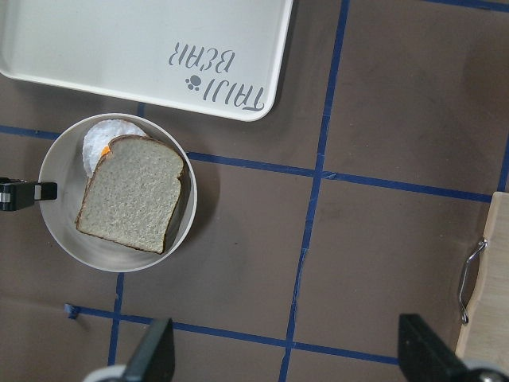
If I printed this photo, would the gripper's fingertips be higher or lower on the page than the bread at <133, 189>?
lower
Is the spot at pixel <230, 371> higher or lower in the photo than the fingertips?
lower
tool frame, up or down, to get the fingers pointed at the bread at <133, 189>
up
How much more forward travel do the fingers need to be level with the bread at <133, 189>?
about 30.4 cm
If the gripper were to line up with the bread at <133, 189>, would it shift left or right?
left
